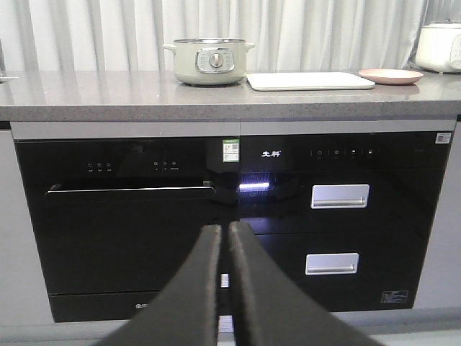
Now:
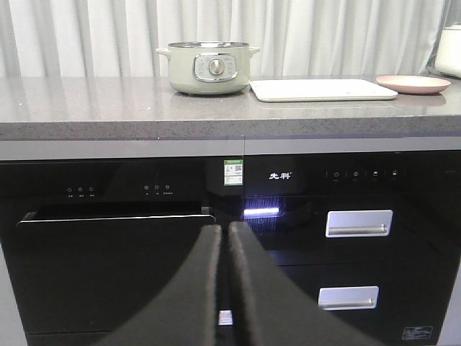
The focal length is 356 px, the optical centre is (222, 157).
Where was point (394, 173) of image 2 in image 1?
[370, 151]
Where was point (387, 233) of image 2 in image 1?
[365, 205]
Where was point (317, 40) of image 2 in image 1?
[308, 38]
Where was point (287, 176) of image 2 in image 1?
[277, 154]
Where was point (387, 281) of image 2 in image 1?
[366, 249]
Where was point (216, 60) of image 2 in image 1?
[216, 54]
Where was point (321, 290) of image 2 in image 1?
[308, 256]
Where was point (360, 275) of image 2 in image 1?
[342, 243]
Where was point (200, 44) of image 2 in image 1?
[202, 40]
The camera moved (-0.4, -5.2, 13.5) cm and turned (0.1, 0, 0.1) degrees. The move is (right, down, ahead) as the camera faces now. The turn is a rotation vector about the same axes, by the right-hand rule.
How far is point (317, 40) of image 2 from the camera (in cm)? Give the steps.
Match in image 1: (308, 38)
Lens distortion: small
Corrected for the turn = (308, 38) rotated by (-0.1, 0, -0.1) degrees = (308, 39)
Disparity in x = 308 − 317 = -9 px, too small to triangulate
Depth ≈ 135.1 cm
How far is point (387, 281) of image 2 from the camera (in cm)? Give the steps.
Match in image 1: (366, 249)
Lens distortion: small
Corrected for the turn = (366, 249) rotated by (-0.1, 0, -0.1) degrees = (366, 249)
Disparity in y = 249 − 281 = -32 px
Pixels from centre = 249 − 157 = 92 px
Depth = (focal length × move down − pixels from centre × move ahead) / disparity = (356 × (-5.2) − 92 × 13.5) / (-32) = (-1851.2 − 1242) / (-32) = -3093.2 / (-32) = 96.7 cm
